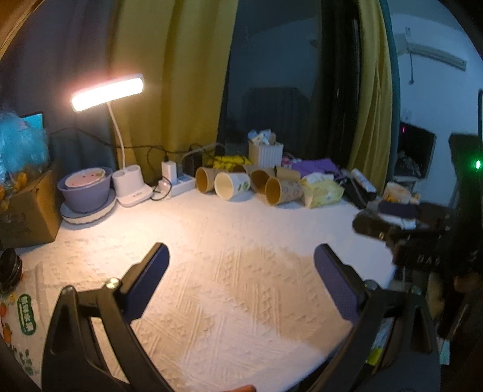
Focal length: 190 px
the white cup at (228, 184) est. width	6.5cm
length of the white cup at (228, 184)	9.8cm
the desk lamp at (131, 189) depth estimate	45.6cm
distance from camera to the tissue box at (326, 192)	46.8cm
